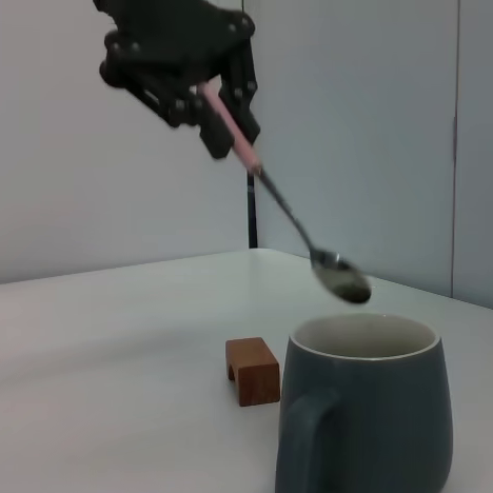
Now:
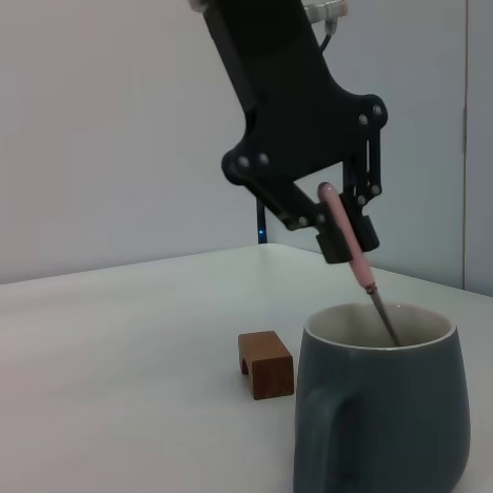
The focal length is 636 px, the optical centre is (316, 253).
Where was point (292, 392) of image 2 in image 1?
[278, 399]
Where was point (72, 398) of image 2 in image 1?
[57, 403]
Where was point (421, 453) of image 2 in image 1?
[404, 463]
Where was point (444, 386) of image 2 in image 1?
[426, 396]
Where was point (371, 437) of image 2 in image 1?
[354, 447]
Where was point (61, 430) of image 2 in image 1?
[45, 435]
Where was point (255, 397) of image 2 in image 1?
[241, 404]
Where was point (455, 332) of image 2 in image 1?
[439, 343]
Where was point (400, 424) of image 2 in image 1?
[383, 434]
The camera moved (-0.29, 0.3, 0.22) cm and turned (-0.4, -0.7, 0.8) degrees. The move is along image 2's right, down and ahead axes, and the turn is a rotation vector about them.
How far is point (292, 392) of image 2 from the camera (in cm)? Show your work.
Same point in image 1: (278, 399)
Lens distortion: small
With the camera's turn undone = (278, 399) rotated by (0.4, 0.7, -0.8) degrees = (288, 395)
Parallax in x = 288 - 292 = -4 px, too small to triangulate
Estimated depth ≈ 45.5 cm
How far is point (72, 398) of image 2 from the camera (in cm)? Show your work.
Same point in image 1: (57, 403)
Lens distortion: small
With the camera's turn undone = (57, 403) rotated by (0.4, 0.7, -0.8) degrees = (68, 401)
Parallax in x = 68 - 72 = -4 px, too small to triangulate
Estimated depth ≈ 46.2 cm
